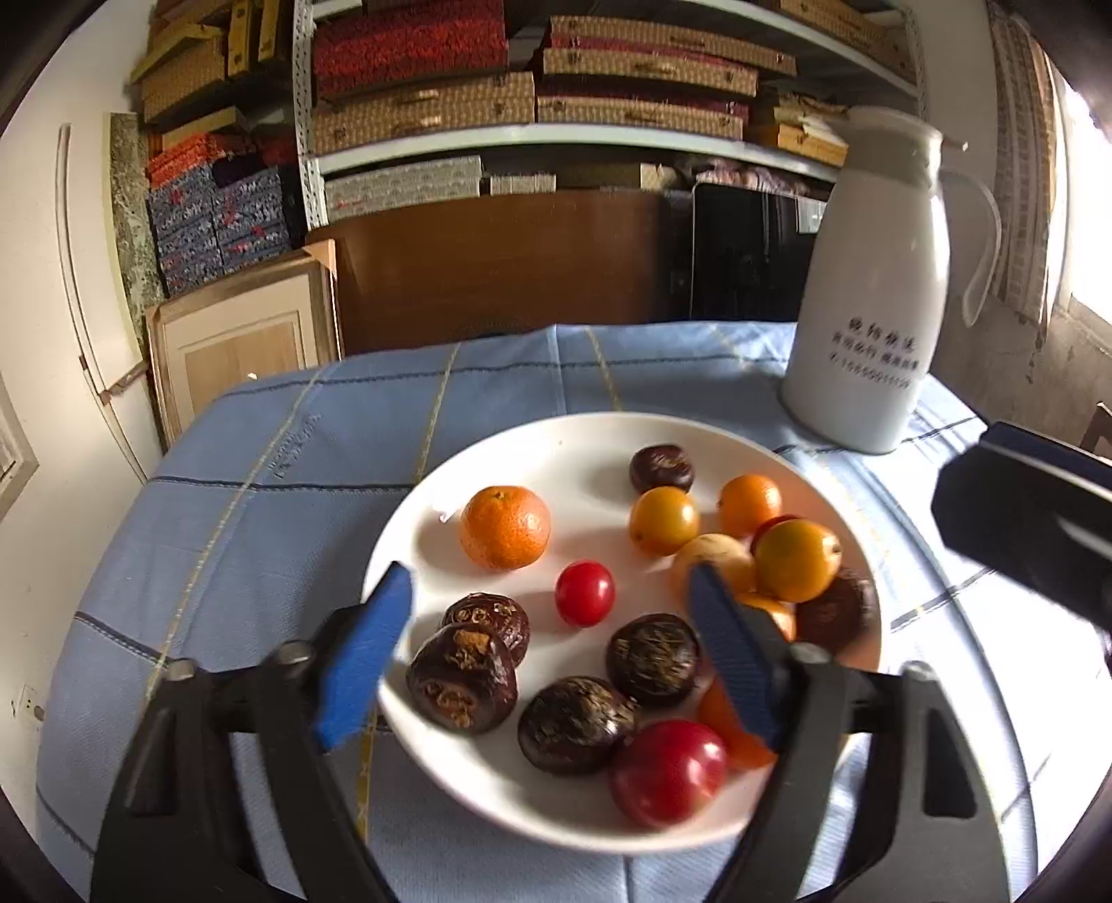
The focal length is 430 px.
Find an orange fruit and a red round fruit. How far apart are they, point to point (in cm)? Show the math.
Orange fruit: pixel (504, 525), depth ~ 20.1 cm
Red round fruit: pixel (669, 769), depth ~ 10.1 cm
Offset across the image ~ 8.6 cm
Depth offset = 20.1 - 10.1 = 10.0 cm
Total distance = sqrt(offset across the image**2 + depth offset**2) = sqrt(8.6**2 + 10.0**2) = 13.2 cm
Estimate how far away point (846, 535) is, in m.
0.19
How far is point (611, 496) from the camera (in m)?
0.27
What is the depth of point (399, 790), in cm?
13.2
